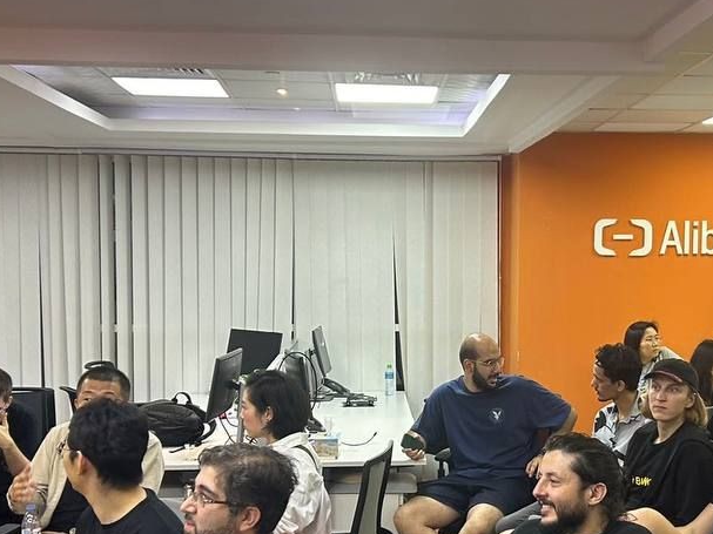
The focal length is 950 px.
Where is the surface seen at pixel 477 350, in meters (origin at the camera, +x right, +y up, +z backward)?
(0.65, -0.45, -5.03)

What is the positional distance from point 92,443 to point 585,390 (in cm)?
516

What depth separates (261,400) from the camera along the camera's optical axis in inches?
150

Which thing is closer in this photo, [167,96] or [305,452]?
[305,452]

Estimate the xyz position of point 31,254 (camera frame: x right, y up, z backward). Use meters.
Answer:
(-2.54, 0.09, -7.93)

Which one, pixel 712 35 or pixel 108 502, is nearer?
pixel 108 502

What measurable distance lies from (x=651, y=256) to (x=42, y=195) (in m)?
4.82

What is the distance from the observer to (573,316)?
23.7 feet

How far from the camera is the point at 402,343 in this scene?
7.92 m

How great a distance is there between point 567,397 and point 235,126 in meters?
3.25

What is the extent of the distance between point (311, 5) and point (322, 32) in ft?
1.21

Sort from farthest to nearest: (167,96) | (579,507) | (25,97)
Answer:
(167,96)
(25,97)
(579,507)

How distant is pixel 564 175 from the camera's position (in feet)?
23.5

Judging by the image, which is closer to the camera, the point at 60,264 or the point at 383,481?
the point at 383,481

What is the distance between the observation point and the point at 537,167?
23.6 ft

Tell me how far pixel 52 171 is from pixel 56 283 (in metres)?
0.88

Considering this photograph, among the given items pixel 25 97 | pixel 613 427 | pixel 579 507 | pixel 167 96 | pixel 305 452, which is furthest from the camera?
pixel 167 96

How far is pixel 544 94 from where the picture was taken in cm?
522

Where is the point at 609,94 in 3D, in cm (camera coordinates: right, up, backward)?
(142, 97, -525)

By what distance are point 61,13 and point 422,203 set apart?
4320 millimetres

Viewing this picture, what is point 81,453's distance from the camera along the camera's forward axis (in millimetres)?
2865

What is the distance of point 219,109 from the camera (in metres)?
7.40

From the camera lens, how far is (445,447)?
517 cm
